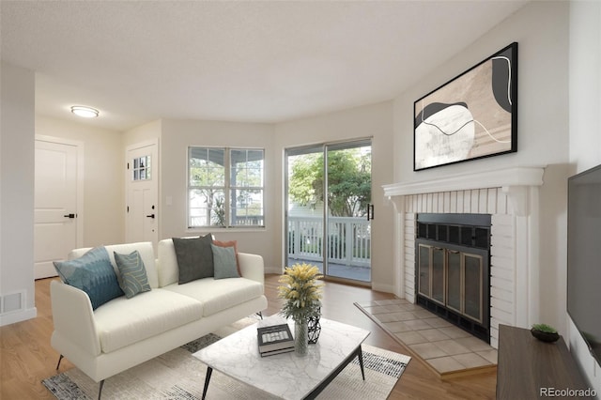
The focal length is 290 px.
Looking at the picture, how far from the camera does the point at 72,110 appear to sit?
13.4ft

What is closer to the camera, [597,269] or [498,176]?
[597,269]

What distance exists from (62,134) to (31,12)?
3.24 m

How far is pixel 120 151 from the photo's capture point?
539cm

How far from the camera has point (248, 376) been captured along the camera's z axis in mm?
1447

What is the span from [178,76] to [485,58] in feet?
9.62

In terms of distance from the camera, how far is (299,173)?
477cm

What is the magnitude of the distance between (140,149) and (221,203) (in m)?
1.70

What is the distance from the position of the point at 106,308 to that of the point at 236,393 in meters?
1.07

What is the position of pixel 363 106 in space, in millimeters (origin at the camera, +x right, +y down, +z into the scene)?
(883, -1302, 4043)

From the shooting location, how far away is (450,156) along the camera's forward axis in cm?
277

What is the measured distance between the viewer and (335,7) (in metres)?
2.03

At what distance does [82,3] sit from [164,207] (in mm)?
3042

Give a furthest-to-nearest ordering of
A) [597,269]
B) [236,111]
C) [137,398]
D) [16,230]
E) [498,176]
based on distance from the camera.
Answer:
[236,111] → [16,230] → [498,176] → [137,398] → [597,269]

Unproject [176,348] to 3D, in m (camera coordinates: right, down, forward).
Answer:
(-0.98, 1.17, 2.28)

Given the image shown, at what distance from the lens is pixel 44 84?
3312 mm

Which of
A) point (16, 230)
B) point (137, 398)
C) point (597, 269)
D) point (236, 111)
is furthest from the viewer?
point (236, 111)

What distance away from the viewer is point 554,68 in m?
1.93

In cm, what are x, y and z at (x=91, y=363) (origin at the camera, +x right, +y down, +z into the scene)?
(-121, 95, 168)

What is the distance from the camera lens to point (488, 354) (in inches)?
85.5

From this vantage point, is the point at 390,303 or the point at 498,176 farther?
the point at 390,303

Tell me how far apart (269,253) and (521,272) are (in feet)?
11.6

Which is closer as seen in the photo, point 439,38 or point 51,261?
point 439,38
